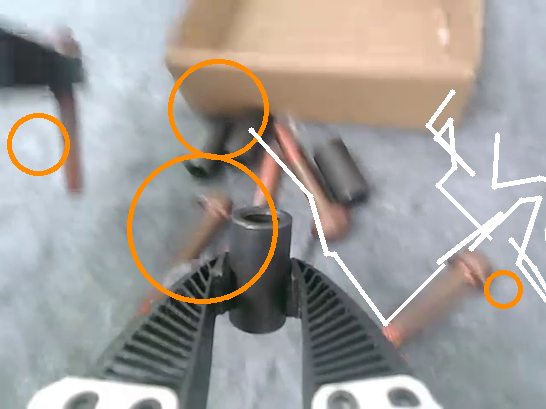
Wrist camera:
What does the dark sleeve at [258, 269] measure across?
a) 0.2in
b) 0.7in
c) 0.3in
b

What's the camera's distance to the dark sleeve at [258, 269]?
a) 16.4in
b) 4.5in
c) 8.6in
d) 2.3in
b

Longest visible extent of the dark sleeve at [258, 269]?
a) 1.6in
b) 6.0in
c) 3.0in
a

